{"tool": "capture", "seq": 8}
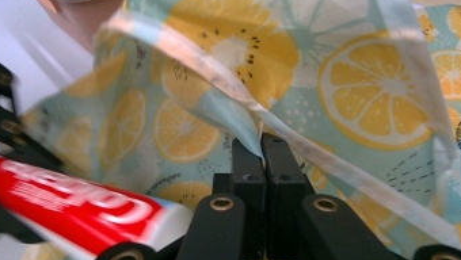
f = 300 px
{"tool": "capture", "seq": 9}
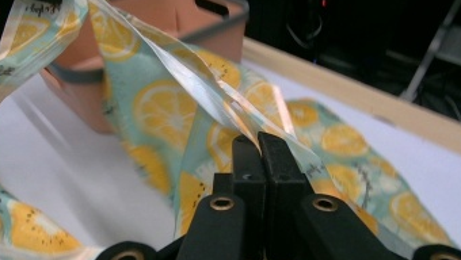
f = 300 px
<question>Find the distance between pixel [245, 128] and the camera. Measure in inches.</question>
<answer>approximately 4.7 inches</answer>
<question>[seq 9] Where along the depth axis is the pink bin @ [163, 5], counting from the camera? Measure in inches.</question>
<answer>approximately 20.2 inches</answer>
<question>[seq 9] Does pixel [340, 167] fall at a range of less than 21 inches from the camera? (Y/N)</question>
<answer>Y</answer>
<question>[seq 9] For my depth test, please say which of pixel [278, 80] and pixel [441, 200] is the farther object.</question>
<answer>pixel [278, 80]</answer>
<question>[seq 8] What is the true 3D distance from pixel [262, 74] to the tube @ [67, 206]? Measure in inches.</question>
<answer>approximately 4.1 inches</answer>
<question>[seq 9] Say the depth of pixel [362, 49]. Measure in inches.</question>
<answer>approximately 56.4 inches</answer>
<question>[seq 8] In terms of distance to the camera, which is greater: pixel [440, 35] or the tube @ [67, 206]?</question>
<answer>pixel [440, 35]</answer>
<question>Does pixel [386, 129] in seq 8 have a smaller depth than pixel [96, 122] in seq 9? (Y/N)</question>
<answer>Y</answer>
